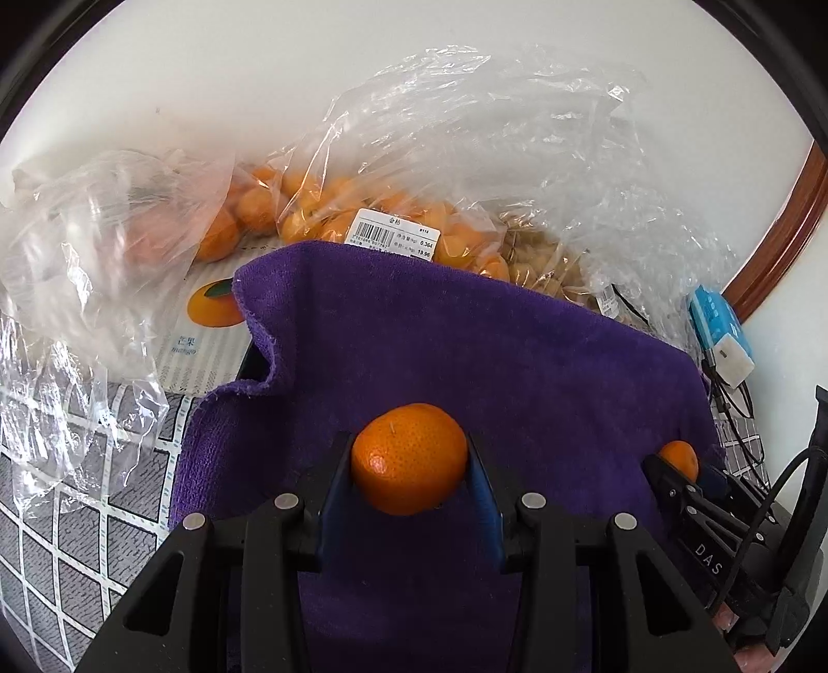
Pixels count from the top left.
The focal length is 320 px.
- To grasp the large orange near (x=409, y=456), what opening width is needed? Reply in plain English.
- The large orange near (x=409, y=456): about 4.0 centimetres.
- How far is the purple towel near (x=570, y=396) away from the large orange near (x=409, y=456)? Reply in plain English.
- roughly 13.5 centimetres
